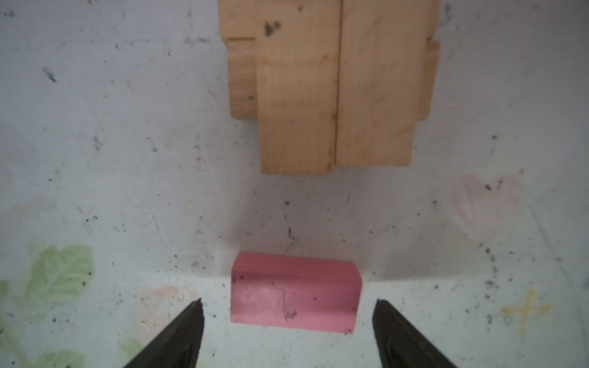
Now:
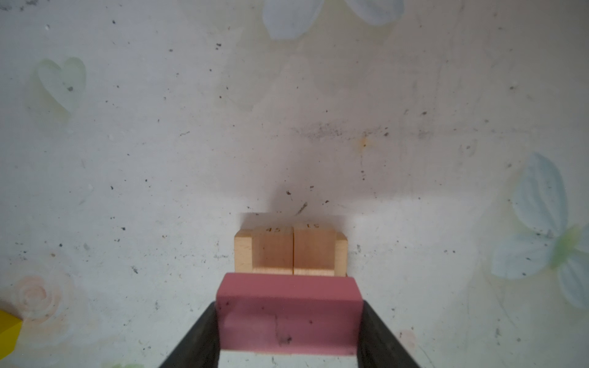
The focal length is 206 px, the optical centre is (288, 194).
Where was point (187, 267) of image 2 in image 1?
[140, 65]
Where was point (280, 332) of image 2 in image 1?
moved
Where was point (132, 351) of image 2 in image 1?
[69, 225]
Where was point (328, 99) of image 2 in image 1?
out of view
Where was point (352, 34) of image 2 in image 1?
out of view
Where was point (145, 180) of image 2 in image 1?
out of view
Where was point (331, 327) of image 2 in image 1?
moved
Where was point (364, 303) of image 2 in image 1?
on the gripper
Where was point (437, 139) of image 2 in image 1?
out of view
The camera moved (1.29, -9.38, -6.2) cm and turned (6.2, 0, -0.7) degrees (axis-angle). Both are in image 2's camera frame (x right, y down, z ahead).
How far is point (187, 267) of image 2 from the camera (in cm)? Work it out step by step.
In image 1: (140, 65)
Lens distortion: small, but non-square pixels can throw off triangulation
Depth: about 15.5 cm
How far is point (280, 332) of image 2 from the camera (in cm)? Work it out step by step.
In image 1: it moved, so can't triangulate
Depth: about 8.6 cm
